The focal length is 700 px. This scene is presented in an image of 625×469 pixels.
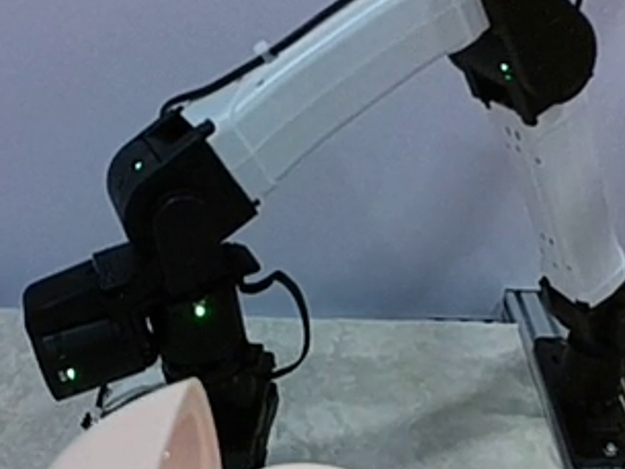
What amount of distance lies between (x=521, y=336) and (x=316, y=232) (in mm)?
266

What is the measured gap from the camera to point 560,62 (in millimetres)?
409

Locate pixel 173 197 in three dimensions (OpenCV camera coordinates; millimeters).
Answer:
(-70, -19, 349)

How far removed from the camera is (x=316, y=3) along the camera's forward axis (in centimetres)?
71.2

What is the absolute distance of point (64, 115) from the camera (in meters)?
0.779

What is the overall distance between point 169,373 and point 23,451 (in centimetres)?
25.7

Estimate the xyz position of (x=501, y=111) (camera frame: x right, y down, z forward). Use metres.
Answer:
(0.129, -0.086, 0.466)

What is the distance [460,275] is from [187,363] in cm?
49.4

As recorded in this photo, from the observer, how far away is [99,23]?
2.405 ft

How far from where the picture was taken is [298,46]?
1.242 ft

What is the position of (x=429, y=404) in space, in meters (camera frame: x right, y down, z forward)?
(0.111, 0.160, 0.640)

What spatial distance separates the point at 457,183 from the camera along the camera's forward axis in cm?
78.8

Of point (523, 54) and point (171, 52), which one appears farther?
point (171, 52)

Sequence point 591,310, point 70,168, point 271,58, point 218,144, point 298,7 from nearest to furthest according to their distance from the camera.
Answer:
1. point 218,144
2. point 271,58
3. point 591,310
4. point 298,7
5. point 70,168

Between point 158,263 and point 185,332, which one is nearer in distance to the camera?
point 158,263

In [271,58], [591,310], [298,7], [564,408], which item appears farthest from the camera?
[298,7]

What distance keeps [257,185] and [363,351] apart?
1.279 ft

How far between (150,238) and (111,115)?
46.3 centimetres

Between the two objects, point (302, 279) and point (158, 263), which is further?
point (302, 279)

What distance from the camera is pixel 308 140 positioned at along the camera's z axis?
38.4 cm

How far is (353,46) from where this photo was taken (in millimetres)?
375

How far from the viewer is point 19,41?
0.746 meters

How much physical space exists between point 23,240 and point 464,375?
1.867 feet
